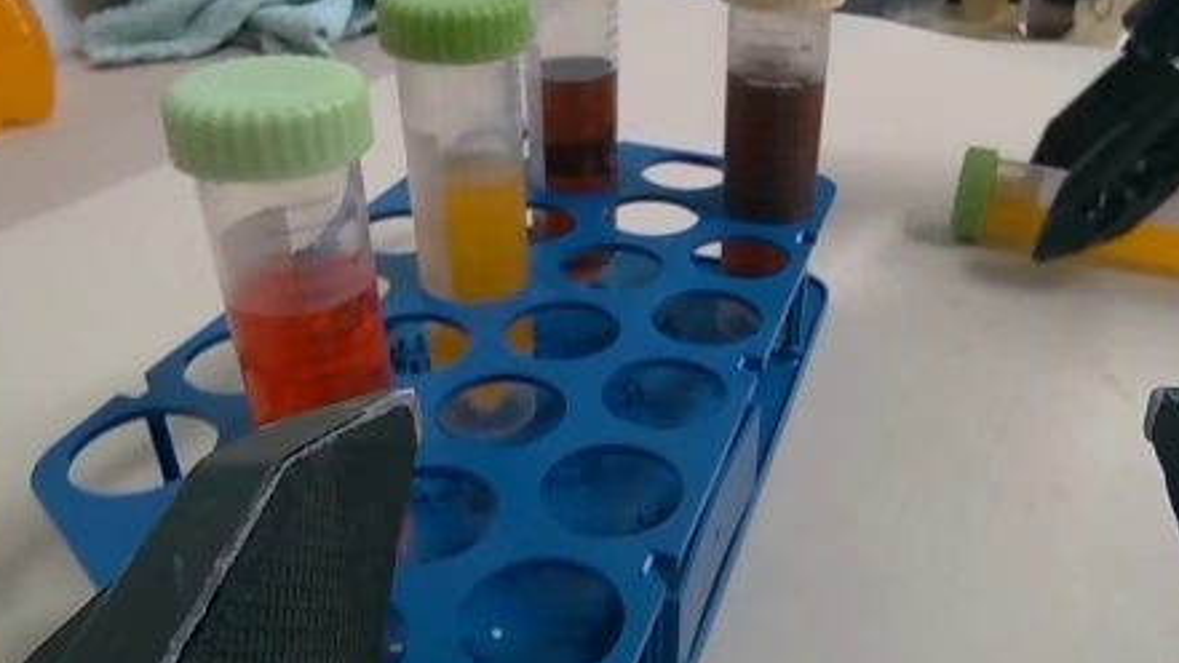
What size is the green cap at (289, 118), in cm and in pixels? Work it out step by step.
True size: about 3.3 cm
Endpoints: (164, 118), (370, 118)
Size in pixels = 370 - 164 = 206 px
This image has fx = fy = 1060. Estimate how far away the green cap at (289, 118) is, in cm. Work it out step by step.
Distance = focal length * true size / size in pixels = 1060 * 3.3 / 206 = 17.0 cm
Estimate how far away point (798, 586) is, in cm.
24.5
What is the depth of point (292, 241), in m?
0.187
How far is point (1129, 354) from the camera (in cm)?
33.8
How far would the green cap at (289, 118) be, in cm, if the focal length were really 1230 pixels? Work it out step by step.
Distance = focal length * true size / size in pixels = 1230 * 3.3 / 206 = 19.7 cm
